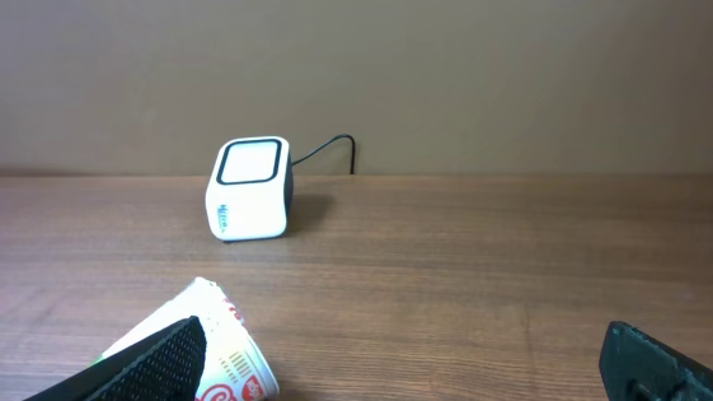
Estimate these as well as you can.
Prompt: State the lateral offset of the cup at pixel (238, 382) with respect to the gripper tips. Give it in inches.
Response: 3.8 in left.

Prompt: Along the gripper's axis, how far is the cup at pixel (238, 382) ahead of the jaws? Give it in inches.
Response: 3.9 in.

